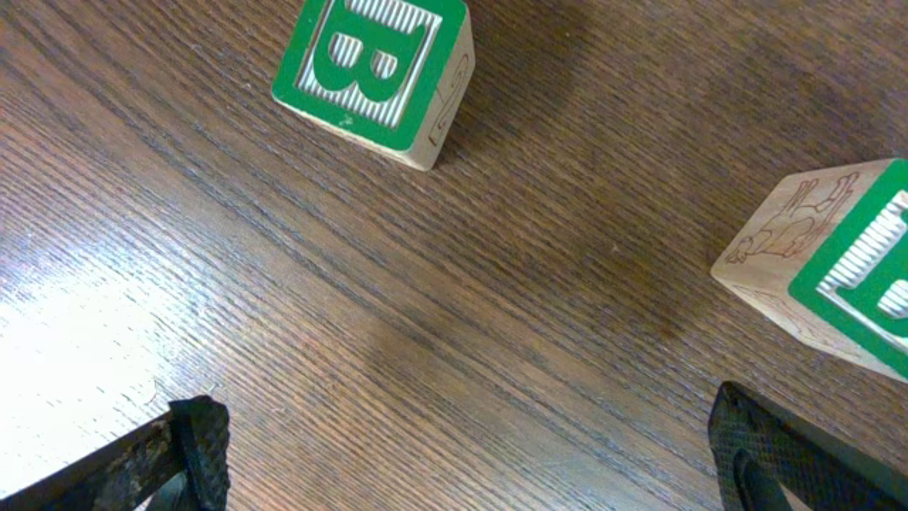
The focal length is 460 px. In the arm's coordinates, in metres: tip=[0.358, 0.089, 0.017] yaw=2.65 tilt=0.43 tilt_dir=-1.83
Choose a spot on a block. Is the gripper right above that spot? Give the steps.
Block: at (379, 61)
Spot straight below the gripper: (462, 379)
Error right in the image ≈ -0.015 m
Error up in the image ≈ 0.073 m
Image right, in the arm's axes = (cos(yaw), sin(yaw)) = (cos(2.65), sin(2.65)) = (-0.882, 0.472)
Image up, in the arm's axes = (-sin(yaw), cos(yaw)) = (-0.472, -0.882)
Move = error right * image right + error up * image up = -0.015 * (-0.882, 0.472) + 0.073 * (-0.472, -0.882) = (-0.021, -0.071) m
Target = tip + move = (0.358, 0.089) + (-0.021, -0.071) = (0.337, 0.018) m
Distance to move = sqrt((-0.021)^2 + (-0.071)^2) = 0.074 m
Lined up (within 0.02 m)? 0.074 >= 0.02, so no
